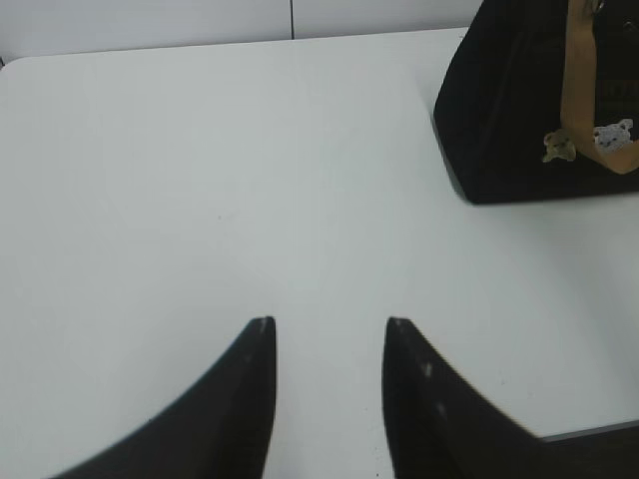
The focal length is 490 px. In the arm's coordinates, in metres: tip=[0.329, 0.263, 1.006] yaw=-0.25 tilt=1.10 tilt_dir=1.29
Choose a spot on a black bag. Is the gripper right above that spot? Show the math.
Black bag: at (519, 120)
Where the gripper would land: below the picture
Error right in the picture: about 0.163 m
Error up in the picture: about 0.273 m
Picture right, in the arm's axes = (cos(yaw), sin(yaw)) = (cos(-0.25), sin(-0.25)) = (0.969, -0.247)
Picture up, in the arm's axes = (-sin(yaw), cos(yaw)) = (0.247, 0.969)
Move = error right * picture right + error up * picture up = 0.163 * (0.969, -0.247) + 0.273 * (0.247, 0.969) = (0.225, 0.224) m
Goal = tip + move = (0.329, 0.263) + (0.225, 0.224) = (0.554, 0.487) m
Distance to move = sqrt(0.225^2 + 0.224^2) = 0.317 m
Lined up (within 0.02 m)? 0.317 >= 0.02, so no
